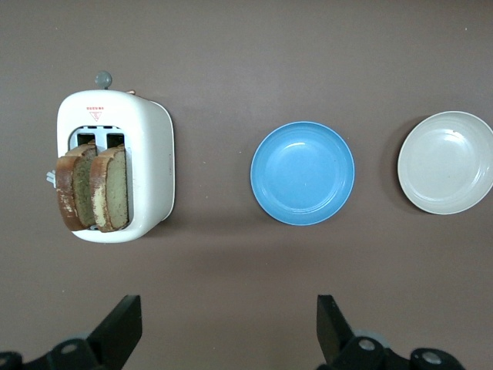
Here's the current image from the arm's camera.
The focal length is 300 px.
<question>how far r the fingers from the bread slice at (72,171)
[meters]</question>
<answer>~0.294 m</answer>
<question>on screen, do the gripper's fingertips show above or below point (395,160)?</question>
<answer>below</answer>
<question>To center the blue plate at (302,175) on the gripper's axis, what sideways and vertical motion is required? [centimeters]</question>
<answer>11.4 cm right, 5.0 cm up</answer>
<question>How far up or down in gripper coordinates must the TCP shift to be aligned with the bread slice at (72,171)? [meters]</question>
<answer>0.065 m up</answer>
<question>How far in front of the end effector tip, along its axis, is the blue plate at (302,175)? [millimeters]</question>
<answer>~429 mm</answer>
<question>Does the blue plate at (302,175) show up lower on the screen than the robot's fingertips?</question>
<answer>no</answer>
